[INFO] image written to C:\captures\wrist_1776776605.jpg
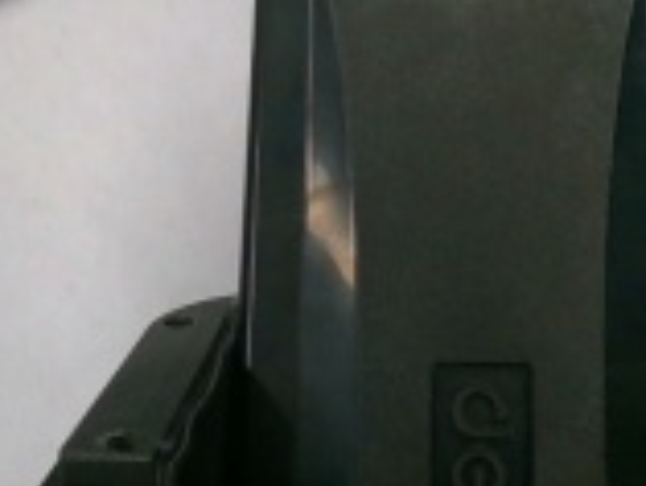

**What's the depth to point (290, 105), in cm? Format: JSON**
{"value_cm": 8.4}

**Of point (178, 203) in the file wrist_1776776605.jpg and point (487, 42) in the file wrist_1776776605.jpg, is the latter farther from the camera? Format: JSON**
{"value": false}

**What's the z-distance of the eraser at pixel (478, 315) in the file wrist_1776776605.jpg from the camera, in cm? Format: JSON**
{"value_cm": 7.8}

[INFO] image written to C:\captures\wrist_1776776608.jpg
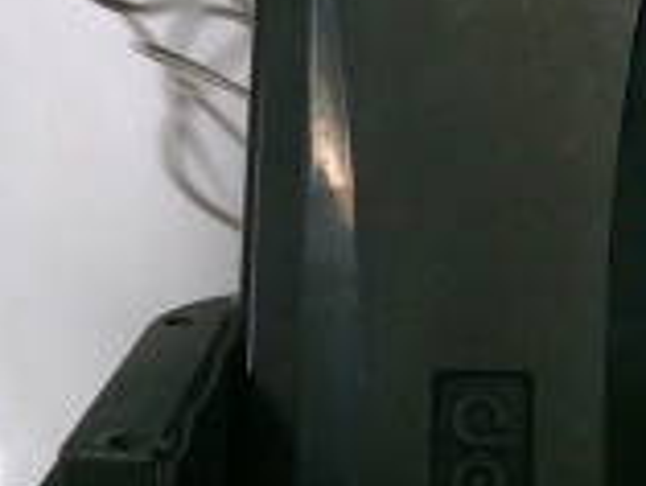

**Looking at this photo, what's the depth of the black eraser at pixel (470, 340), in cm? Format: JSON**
{"value_cm": 7.7}

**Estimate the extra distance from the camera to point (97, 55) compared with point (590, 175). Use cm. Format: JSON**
{"value_cm": 4.6}

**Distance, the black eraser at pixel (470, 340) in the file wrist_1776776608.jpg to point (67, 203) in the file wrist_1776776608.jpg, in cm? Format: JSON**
{"value_cm": 6.5}

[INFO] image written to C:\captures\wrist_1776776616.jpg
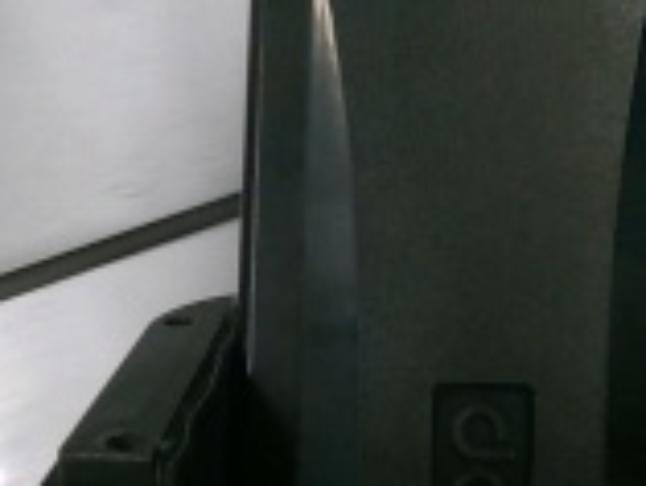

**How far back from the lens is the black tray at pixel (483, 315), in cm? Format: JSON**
{"value_cm": 7.7}

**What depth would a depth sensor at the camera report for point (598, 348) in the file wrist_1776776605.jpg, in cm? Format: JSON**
{"value_cm": 7.7}

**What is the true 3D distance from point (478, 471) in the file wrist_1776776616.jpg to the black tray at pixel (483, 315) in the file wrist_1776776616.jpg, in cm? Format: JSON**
{"value_cm": 1.3}

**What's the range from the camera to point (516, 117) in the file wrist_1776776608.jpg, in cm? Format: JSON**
{"value_cm": 8.1}

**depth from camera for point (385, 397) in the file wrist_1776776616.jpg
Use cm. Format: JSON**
{"value_cm": 7.6}

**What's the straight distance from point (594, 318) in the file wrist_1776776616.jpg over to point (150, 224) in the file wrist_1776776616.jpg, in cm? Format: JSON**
{"value_cm": 6.6}

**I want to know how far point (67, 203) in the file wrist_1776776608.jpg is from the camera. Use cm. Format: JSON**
{"value_cm": 12.1}

